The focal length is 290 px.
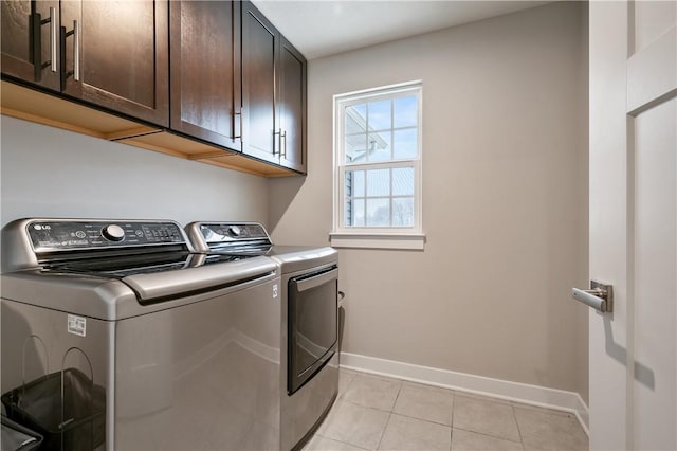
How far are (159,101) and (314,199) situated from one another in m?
1.41

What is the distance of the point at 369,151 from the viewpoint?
2.42 m

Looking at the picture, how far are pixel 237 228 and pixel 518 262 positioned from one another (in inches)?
75.7

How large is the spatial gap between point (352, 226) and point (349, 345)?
991 millimetres

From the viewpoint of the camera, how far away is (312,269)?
1.56 m

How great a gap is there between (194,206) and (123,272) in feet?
3.55

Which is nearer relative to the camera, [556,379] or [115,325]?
[115,325]

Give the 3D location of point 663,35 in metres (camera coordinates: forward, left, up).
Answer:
(0.53, -0.60, 0.35)

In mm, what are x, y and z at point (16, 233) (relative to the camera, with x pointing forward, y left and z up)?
(1013, 1132, -28)

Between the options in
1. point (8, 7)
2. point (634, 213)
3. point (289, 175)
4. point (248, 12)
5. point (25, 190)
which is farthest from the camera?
point (289, 175)

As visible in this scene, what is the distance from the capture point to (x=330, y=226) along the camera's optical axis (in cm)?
243

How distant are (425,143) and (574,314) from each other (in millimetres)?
1475

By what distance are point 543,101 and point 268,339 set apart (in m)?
2.17

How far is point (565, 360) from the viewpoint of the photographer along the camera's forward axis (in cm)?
182

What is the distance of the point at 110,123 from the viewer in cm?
122

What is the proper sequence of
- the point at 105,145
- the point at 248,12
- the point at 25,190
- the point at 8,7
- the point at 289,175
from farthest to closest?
the point at 289,175, the point at 248,12, the point at 105,145, the point at 25,190, the point at 8,7

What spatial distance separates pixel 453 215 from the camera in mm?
2076

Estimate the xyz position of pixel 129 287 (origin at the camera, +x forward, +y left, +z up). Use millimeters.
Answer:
(721, 523, -155)

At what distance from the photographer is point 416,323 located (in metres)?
2.17

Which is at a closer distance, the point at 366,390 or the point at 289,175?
the point at 366,390

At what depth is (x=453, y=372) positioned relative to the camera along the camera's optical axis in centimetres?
207

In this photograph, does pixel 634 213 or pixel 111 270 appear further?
pixel 111 270

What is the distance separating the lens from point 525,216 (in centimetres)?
191
